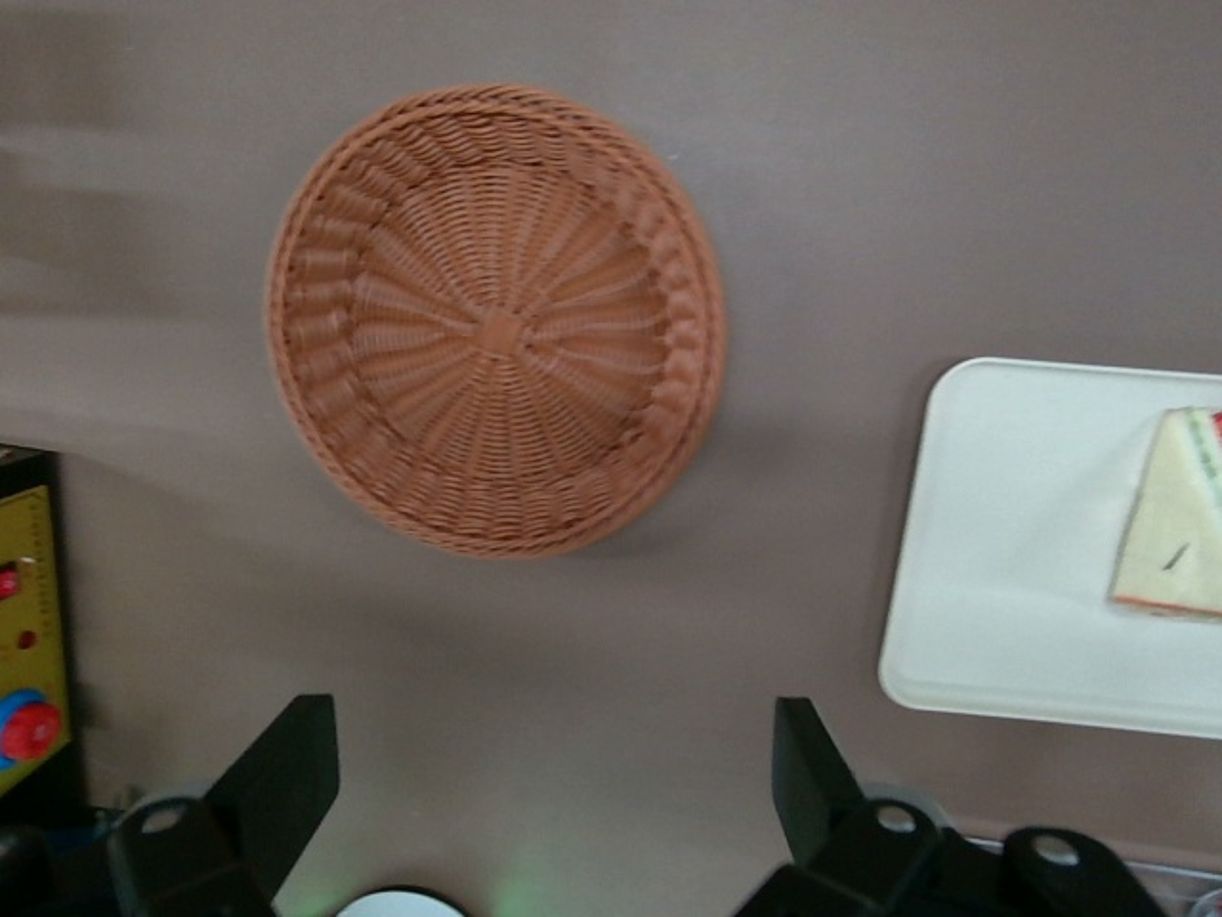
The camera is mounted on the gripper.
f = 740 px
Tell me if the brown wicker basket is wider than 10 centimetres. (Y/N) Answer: Y
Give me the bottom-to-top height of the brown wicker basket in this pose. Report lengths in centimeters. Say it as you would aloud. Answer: Six centimetres
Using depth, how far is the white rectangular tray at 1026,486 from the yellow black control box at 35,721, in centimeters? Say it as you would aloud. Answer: Seventy-six centimetres
